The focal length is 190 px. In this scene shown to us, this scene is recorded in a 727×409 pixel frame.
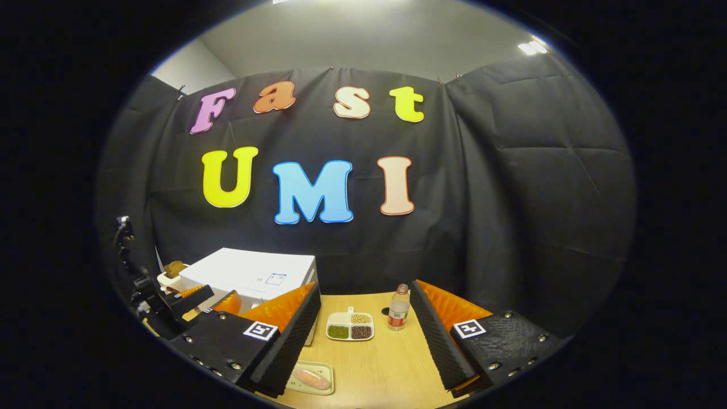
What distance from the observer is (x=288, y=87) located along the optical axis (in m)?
0.689

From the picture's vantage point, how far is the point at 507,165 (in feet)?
1.628

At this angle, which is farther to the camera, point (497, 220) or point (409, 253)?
point (409, 253)

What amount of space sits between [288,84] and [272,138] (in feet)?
1.279

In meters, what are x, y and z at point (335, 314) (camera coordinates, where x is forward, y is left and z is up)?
(0.561, 0.105, -0.446)

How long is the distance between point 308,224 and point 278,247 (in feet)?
0.641

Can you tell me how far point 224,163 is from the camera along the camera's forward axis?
2.140 feet

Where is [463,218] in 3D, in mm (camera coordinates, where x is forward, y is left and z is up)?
(717, -437, -53)

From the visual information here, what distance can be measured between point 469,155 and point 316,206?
2.291 feet

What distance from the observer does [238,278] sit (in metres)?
0.378

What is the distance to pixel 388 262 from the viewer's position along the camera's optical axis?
2.691 ft

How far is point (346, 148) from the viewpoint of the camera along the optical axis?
0.763m

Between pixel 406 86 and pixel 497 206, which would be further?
pixel 406 86

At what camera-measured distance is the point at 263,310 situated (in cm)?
8.7

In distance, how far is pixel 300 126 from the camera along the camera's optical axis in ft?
2.362

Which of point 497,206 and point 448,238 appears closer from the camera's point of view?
point 497,206

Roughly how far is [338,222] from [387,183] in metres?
0.290
